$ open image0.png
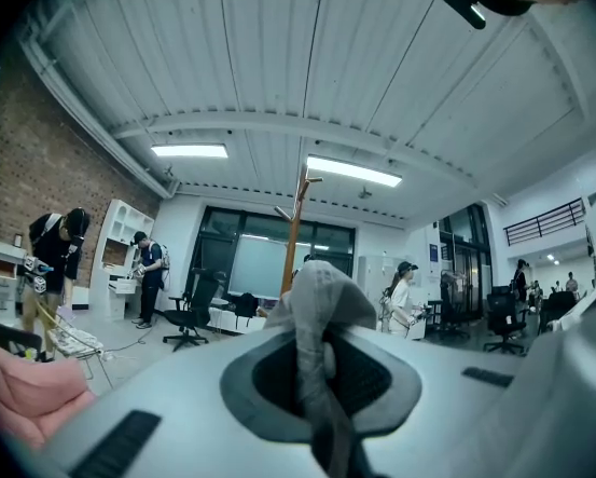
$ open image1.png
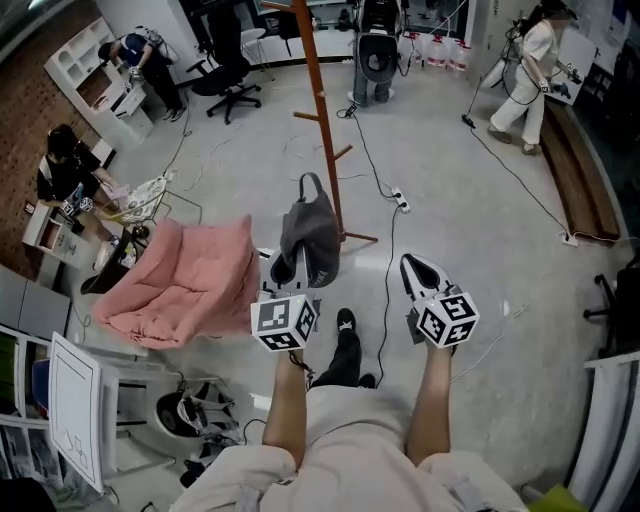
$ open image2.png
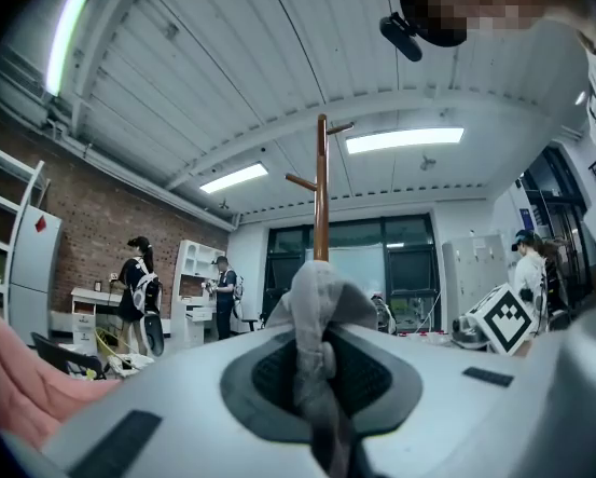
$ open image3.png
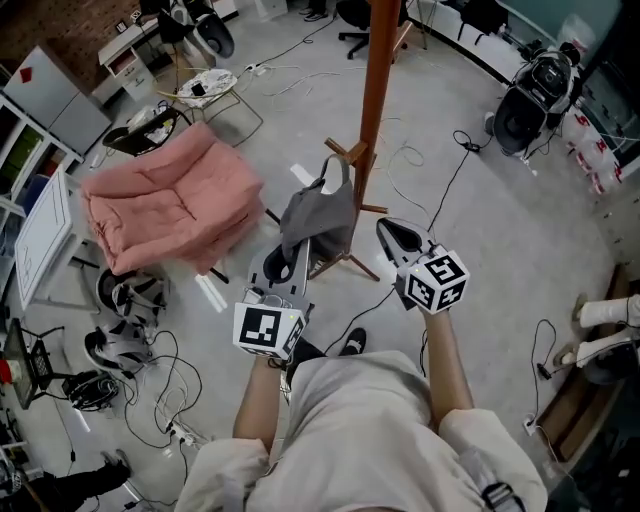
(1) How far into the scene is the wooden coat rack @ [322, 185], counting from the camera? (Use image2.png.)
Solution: 0.36 m.
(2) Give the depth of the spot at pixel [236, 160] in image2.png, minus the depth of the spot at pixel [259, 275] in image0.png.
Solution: -1.06 m.
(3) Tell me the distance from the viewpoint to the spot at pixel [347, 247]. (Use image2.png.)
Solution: 2.99 m.
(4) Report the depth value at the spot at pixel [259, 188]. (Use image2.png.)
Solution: 2.74 m.
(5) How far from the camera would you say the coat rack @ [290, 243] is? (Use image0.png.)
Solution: 0.60 m.
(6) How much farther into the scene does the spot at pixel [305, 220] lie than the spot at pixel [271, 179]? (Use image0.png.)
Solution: 0.81 m.
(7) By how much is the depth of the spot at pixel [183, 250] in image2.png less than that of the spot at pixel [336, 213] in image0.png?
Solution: 0.60 m.
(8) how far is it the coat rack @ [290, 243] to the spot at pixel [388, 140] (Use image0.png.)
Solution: 1.77 m.
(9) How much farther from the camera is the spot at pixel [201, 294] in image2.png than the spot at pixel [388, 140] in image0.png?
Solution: 1.40 m.
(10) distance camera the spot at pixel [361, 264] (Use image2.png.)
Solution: 2.79 m.
